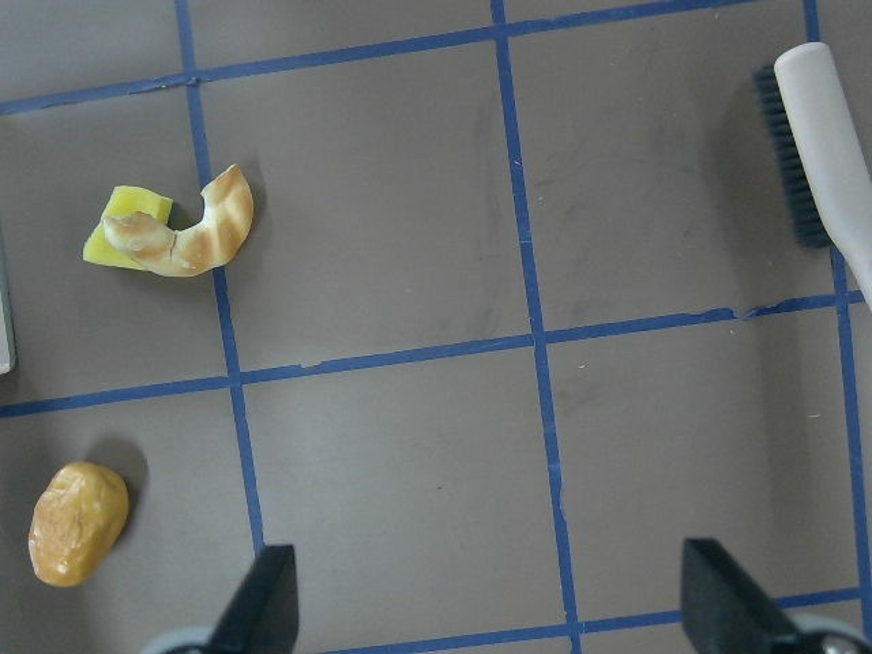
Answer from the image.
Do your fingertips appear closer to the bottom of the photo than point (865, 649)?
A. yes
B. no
B
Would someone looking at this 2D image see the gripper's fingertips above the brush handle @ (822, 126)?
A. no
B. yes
A
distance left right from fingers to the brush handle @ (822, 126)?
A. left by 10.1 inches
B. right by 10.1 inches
B
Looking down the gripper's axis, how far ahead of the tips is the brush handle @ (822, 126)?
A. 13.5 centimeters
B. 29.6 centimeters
B
